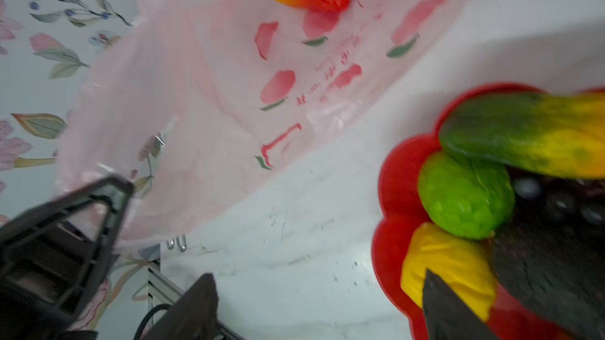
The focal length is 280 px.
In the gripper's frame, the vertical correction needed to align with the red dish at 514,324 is 0.163 m down.
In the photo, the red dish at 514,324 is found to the right of the gripper.
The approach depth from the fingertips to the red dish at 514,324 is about 0.089 m.
